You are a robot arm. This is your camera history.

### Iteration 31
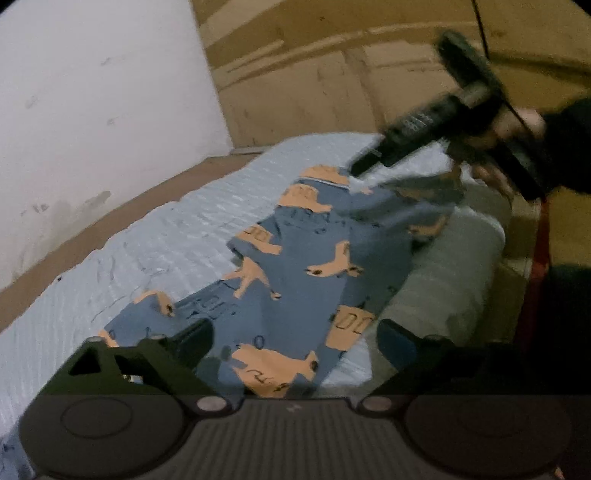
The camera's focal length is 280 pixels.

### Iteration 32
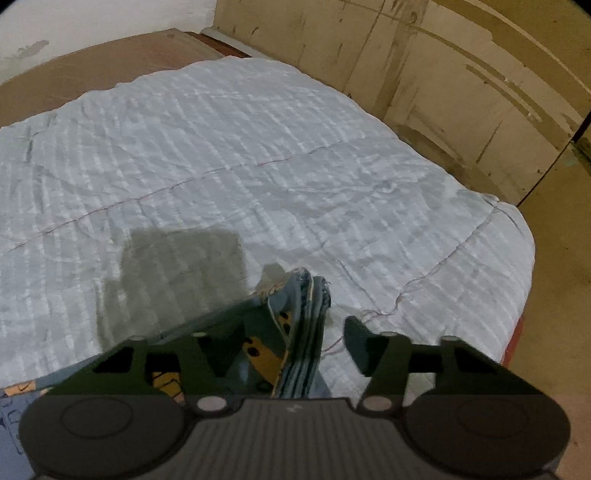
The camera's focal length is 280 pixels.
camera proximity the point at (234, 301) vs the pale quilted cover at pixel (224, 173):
The point at (234, 301).
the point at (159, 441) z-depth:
4.3 centimetres.
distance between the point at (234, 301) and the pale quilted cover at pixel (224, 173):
15.3 centimetres.

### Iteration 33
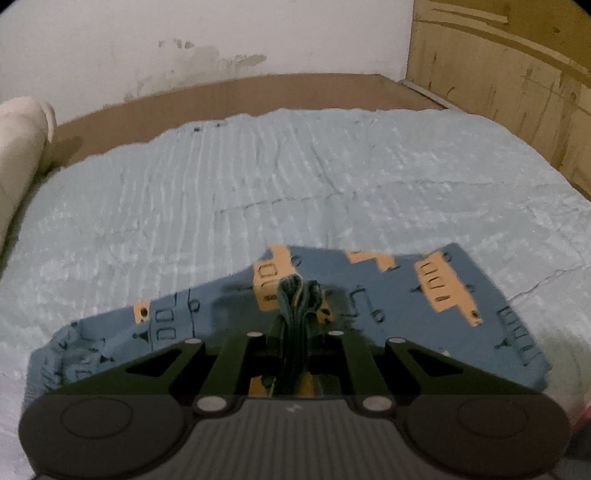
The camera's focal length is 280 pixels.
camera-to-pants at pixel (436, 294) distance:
23.6 centimetres.
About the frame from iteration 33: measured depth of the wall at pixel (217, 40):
99.7 centimetres.
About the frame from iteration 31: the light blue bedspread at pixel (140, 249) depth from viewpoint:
45.0 centimetres.
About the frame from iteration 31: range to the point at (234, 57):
113.5 centimetres.
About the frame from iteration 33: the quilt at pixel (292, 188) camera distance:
37.2 centimetres.
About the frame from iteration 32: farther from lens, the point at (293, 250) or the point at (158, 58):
The point at (158, 58).
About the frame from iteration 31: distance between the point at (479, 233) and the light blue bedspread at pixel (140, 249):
50.8 centimetres.
